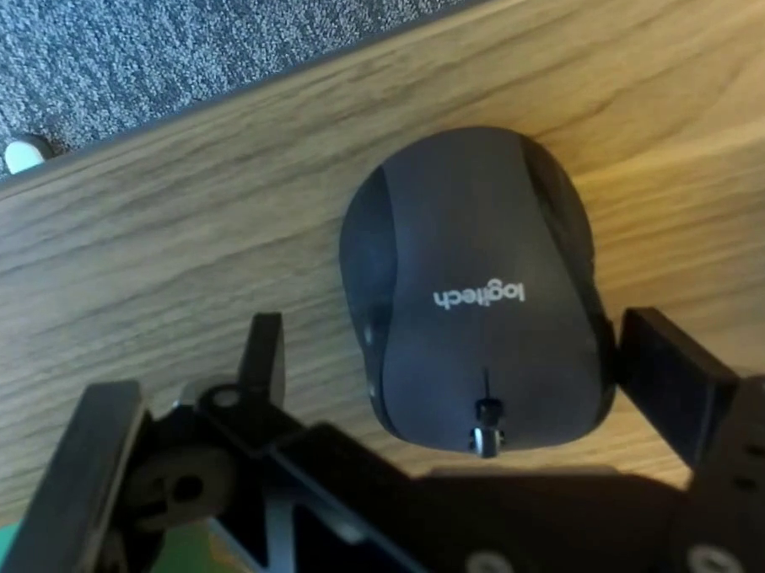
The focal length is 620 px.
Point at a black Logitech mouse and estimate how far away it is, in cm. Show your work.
Location: (483, 327)
Endpoints: (440, 133), (507, 448)
Apparent size = √((507 − 440)² + (448 − 133)²) = 322 px
Real size ≈ 8.2 cm
Depth = focal length × real size / apparent size = 620 × 8.2 / 322 = 15.8 cm
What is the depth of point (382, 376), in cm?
15.7
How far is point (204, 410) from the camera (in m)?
0.110
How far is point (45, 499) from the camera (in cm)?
8.8
